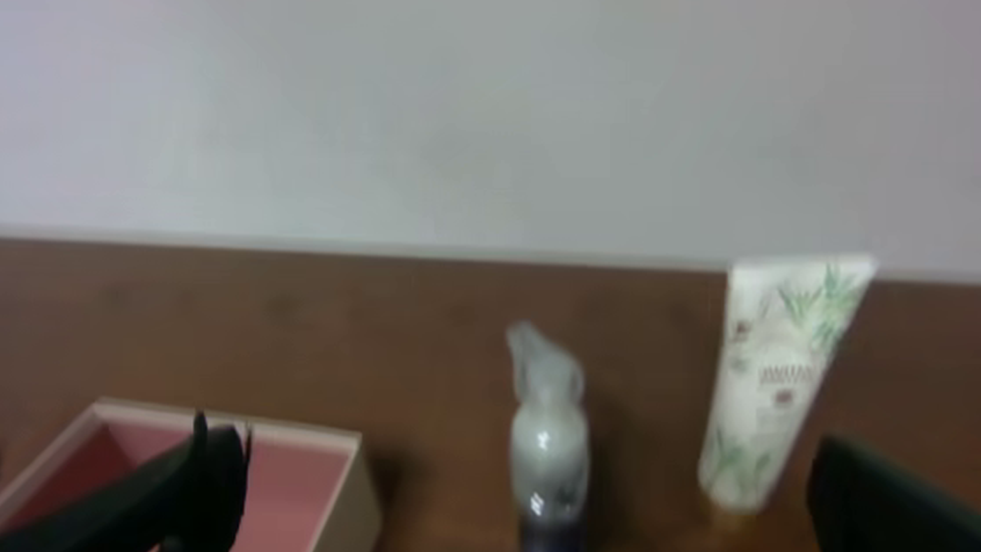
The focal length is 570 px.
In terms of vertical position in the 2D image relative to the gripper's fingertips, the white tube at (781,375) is further up.
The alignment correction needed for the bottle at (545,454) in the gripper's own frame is 1cm right and 14cm down.
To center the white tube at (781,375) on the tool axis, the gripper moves 14cm right and 12cm down.
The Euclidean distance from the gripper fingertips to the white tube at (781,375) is 27cm.
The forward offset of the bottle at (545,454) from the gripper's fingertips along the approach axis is 16cm.
